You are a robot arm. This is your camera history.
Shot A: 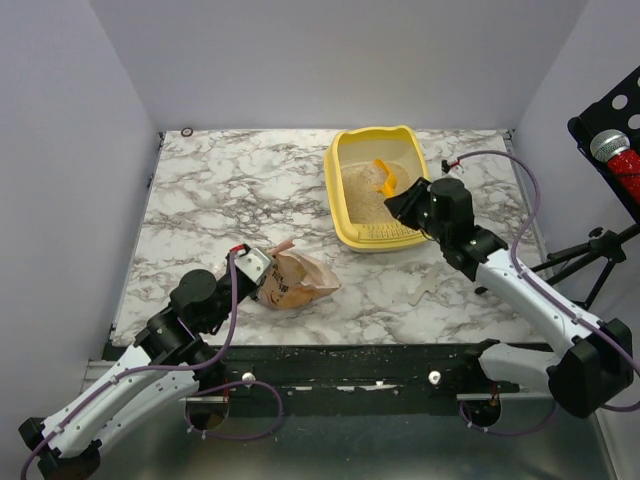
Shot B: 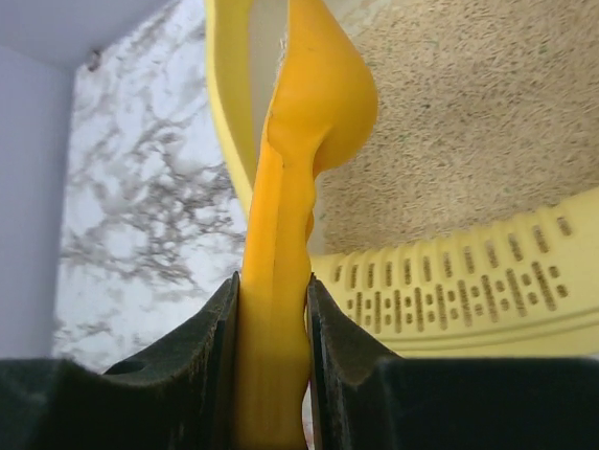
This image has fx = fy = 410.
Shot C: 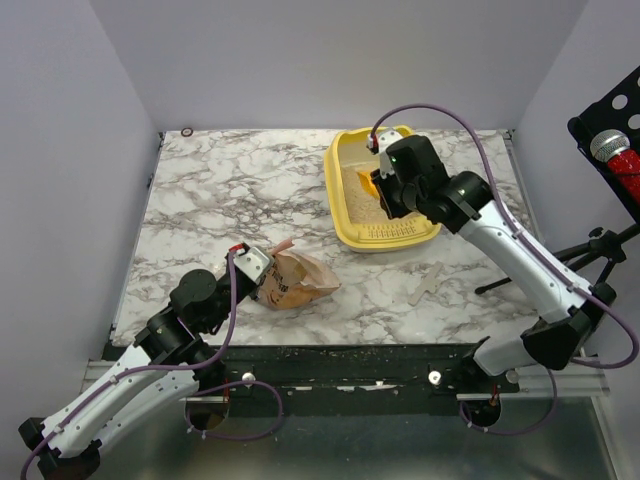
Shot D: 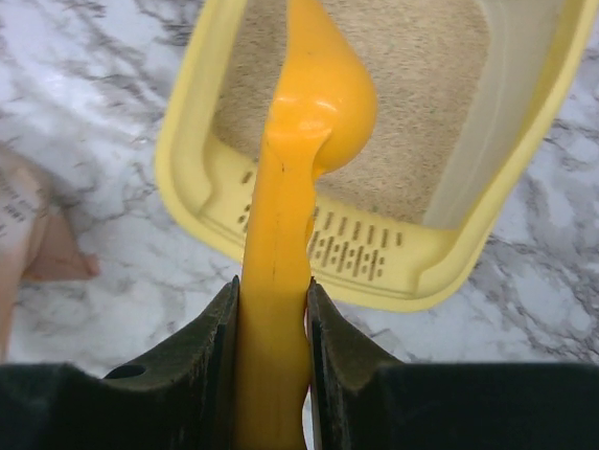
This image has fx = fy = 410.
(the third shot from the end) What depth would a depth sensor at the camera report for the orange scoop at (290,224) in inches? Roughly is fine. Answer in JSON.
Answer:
{"value_in": 5}
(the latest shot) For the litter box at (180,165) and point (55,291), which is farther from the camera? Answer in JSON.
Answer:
{"value": "point (55,291)"}
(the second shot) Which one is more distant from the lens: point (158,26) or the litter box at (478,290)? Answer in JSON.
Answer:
{"value": "point (158,26)"}
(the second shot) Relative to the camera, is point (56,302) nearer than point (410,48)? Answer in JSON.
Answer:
{"value": false}
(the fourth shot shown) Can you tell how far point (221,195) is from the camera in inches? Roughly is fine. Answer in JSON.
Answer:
{"value_in": 12}
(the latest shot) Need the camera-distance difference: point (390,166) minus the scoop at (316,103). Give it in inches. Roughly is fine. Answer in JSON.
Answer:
{"value_in": 10}
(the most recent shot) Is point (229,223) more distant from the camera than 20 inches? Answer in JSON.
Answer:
{"value": false}
